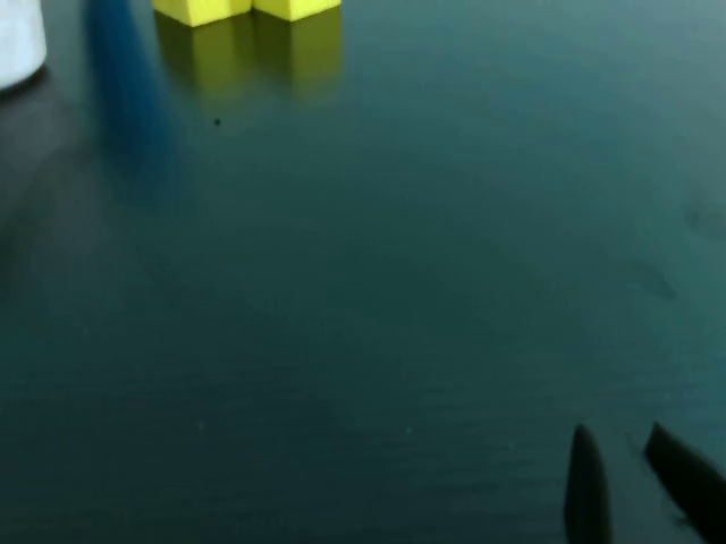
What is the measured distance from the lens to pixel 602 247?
0.20 metres

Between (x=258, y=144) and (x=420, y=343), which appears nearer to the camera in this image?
(x=420, y=343)

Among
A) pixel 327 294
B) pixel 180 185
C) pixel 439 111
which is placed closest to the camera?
pixel 327 294

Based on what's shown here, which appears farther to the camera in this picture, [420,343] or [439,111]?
[439,111]

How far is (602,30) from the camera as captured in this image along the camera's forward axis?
1.044 feet

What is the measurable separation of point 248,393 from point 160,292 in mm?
42

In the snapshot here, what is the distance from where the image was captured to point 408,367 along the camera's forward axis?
0.17 meters

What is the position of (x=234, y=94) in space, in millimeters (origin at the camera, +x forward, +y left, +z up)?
(264, 46, 72)

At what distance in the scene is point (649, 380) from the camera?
16.6 centimetres

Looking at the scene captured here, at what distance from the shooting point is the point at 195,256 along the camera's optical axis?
0.19 m

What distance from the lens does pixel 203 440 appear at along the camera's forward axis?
0.15 meters

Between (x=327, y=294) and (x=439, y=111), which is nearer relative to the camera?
(x=327, y=294)

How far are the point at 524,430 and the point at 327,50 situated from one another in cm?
20.1

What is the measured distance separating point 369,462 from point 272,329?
45mm

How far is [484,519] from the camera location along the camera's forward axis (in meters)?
0.14

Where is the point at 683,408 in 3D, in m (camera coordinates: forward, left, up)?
(0.160, -0.076, -0.030)

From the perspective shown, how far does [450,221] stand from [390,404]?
2.84 inches

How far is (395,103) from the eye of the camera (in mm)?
264

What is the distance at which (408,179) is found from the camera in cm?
22.6

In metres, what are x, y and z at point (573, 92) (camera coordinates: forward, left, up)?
(0.273, -0.087, 0.074)

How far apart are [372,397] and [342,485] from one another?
2.4 centimetres

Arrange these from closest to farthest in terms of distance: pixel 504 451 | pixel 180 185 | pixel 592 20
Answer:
pixel 504 451, pixel 180 185, pixel 592 20

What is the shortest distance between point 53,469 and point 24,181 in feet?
0.36
